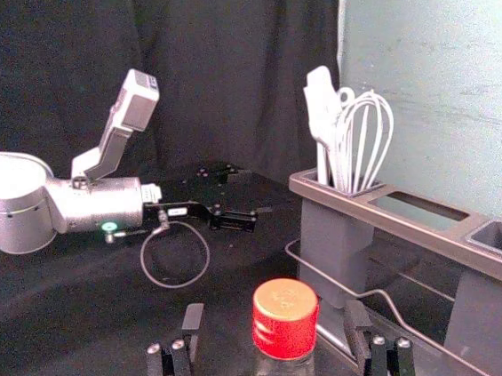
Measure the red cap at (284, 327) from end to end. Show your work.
Real span ≈ 3.5 cm
Edges: (284, 358), (286, 278)
Apparent span = √((286 - 284)² + (358 - 278)²) = 80 px
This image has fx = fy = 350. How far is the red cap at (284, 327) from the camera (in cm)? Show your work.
Depth = focal length × real span / apparent span = 350 × 3.5 / 80 = 15.3 cm
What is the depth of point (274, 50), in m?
0.865
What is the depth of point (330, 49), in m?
0.876
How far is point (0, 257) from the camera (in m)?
0.495
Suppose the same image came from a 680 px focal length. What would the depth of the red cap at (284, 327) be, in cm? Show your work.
Depth = focal length × real span / apparent span = 680 × 3.5 / 80 = 29.8 cm
